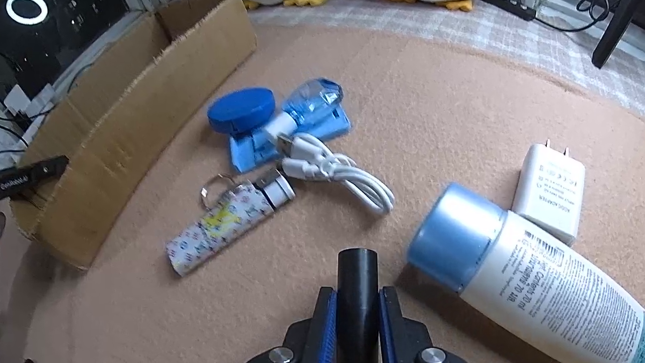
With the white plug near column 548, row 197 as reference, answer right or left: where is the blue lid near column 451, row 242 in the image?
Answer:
Left.
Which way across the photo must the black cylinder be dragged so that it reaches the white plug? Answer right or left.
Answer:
Right.
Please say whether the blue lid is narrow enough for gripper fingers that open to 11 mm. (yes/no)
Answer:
No.
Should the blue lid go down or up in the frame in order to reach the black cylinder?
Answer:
Down.
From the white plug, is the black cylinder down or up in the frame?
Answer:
Down.
